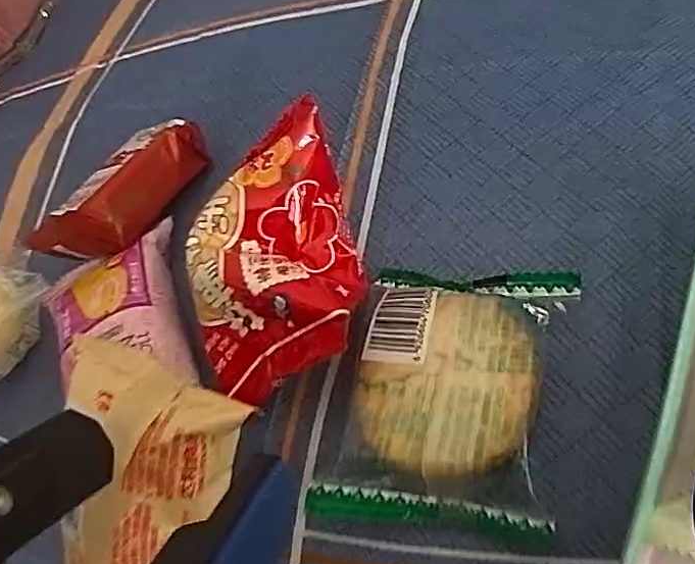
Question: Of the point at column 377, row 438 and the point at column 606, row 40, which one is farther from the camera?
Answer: the point at column 606, row 40

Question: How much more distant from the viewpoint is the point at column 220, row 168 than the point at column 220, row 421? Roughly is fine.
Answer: 11 cm

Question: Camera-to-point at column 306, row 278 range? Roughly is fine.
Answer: 17 cm

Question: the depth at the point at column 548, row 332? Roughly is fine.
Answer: 17 cm

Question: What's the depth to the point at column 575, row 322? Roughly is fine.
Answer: 17 cm

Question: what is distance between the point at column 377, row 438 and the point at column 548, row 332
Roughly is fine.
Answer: 6 cm

